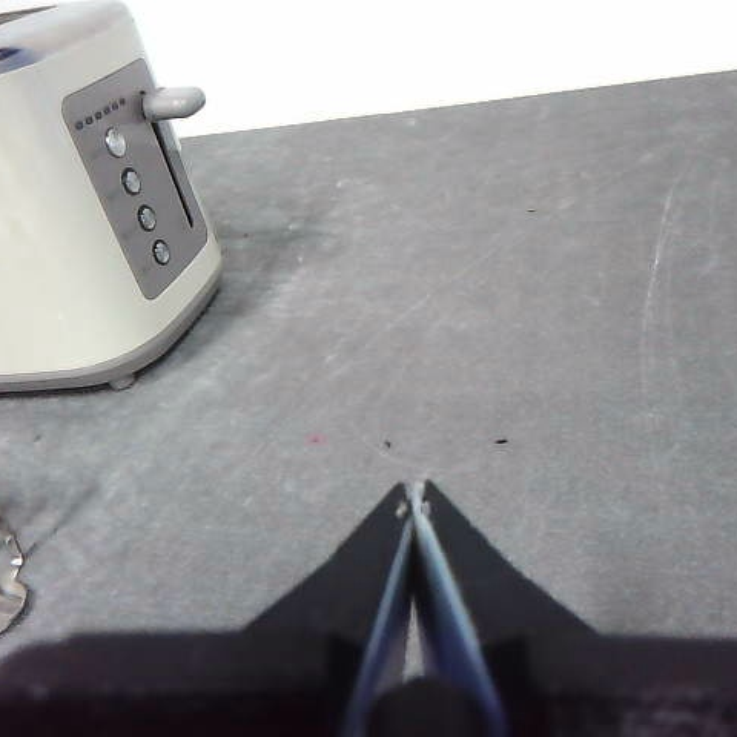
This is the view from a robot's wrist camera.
the button observed depth (mm) ... 352
gripper line-up move for the button (mm; positive means left and up) ... (151, 50)
